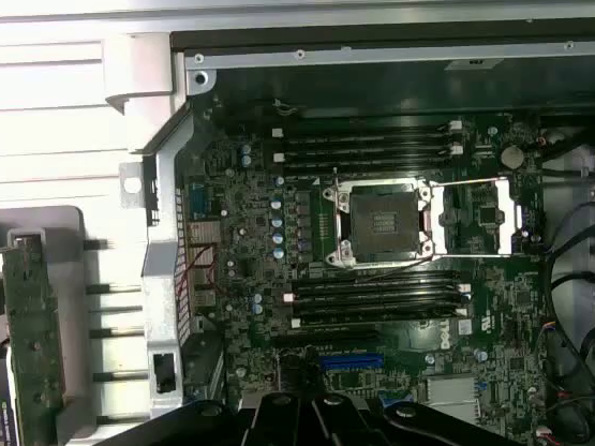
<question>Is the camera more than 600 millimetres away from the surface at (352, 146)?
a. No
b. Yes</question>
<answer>a</answer>
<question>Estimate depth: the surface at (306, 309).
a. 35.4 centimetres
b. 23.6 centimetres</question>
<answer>a</answer>
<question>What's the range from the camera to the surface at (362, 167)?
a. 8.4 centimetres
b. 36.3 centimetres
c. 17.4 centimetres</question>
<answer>b</answer>
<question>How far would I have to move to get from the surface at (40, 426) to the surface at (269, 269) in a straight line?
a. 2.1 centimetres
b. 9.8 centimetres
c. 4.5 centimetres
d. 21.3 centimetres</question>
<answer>d</answer>
